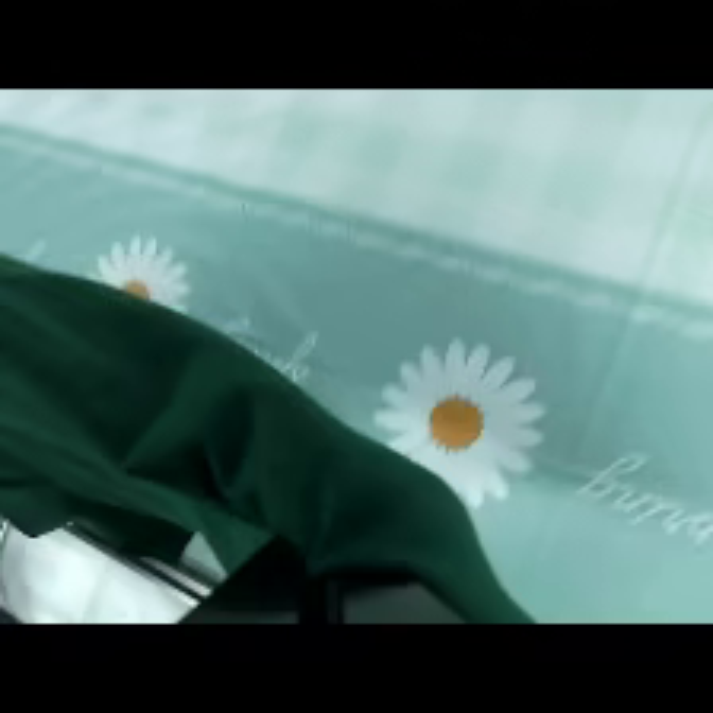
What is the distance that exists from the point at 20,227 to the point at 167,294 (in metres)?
0.20

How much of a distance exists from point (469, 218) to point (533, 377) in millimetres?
133

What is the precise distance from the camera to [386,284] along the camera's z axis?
570mm

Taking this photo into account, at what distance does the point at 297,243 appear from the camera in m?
0.61

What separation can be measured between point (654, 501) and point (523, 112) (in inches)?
11.79

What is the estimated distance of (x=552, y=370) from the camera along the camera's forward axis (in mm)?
509

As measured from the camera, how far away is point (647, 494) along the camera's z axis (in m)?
0.47

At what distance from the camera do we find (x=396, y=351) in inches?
21.95

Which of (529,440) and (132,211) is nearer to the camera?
(529,440)

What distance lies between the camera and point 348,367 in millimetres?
571

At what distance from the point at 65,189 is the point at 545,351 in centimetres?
49.4

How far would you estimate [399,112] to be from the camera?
59.4 centimetres

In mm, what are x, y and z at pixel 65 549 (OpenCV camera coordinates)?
(-215, 135, 644)

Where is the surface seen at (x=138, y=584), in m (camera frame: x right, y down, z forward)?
(-0.143, 0.157, 0.608)

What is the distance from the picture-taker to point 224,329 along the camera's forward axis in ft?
2.05

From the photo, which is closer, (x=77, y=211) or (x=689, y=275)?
(x=689, y=275)

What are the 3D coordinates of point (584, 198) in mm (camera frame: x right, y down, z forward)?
(196, -141, 522)

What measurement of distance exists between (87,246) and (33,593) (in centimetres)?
32.7

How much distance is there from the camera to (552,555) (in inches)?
19.24

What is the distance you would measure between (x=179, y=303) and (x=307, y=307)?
0.13 m
